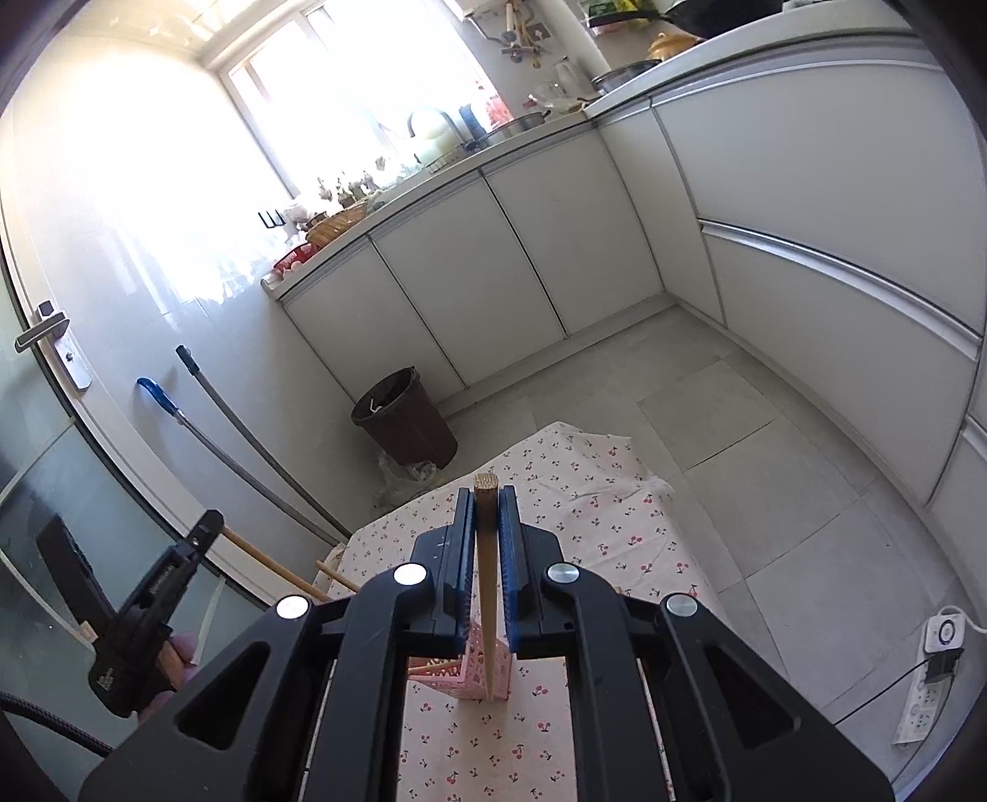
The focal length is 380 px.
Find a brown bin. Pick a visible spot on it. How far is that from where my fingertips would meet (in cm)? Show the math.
Where the fingertips would meet: at (490, 512), depth ≈ 12.9 cm
Brown bin: at (395, 410), depth ≈ 106.5 cm
Ahead = object depth − fingertip depth = 106.5 − 12.9 = 93.6 cm
Right of the fingertips ≈ -26.2 cm
Down from the fingertips ≈ -2.9 cm
Straight-line distance = √(ahead² + right² + down²) = √(93.6² + (-26.2)² + (-2.9)²) = 97.2 cm
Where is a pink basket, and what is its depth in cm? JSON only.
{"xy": [461, 683], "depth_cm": 29.2}
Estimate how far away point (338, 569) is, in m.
0.654
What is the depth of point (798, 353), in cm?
58.0
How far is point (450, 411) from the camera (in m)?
1.416
